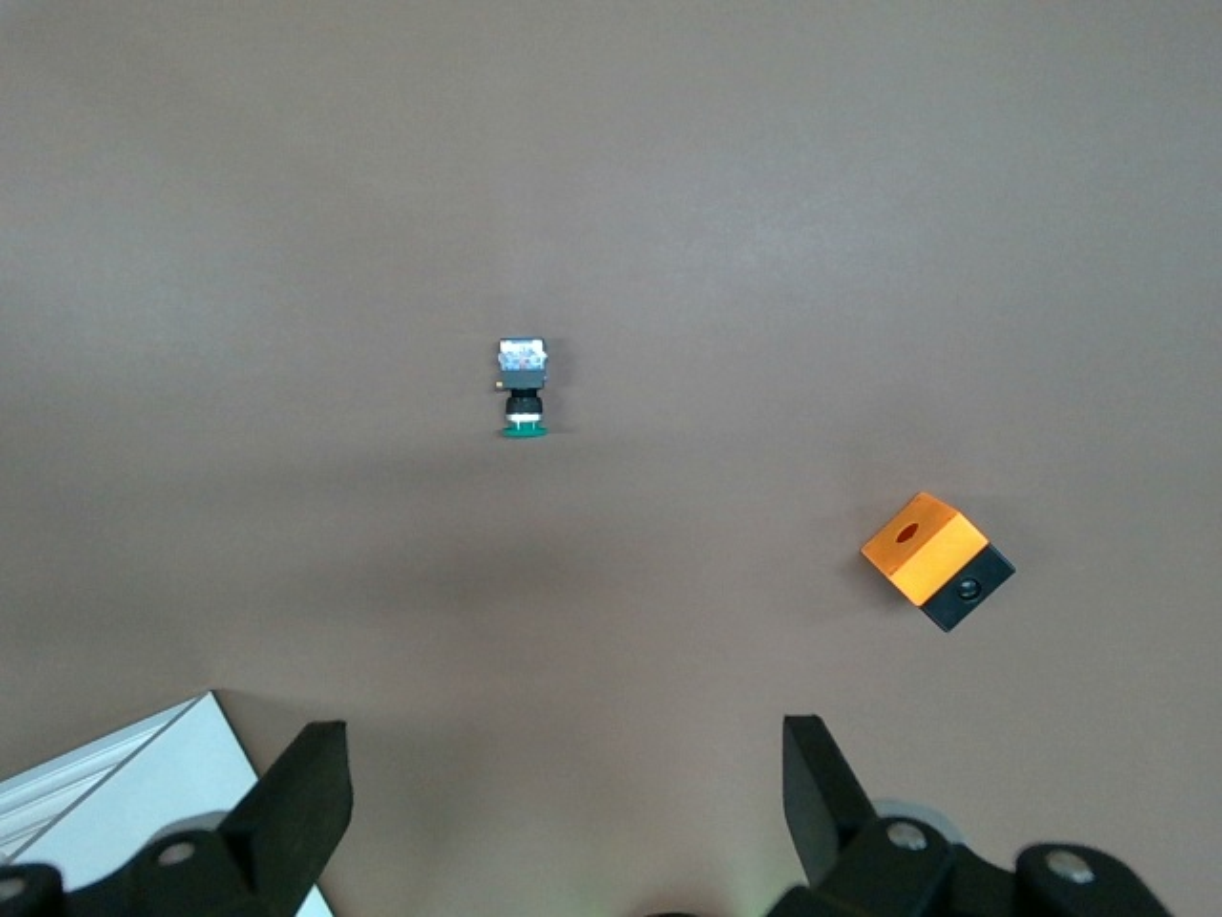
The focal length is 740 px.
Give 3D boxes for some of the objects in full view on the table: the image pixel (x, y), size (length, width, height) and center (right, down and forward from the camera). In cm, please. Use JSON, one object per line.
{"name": "orange and black block", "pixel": [928, 549], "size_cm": [7.6, 7.3, 7.0], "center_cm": [25.7, 7.8, 59.1]}

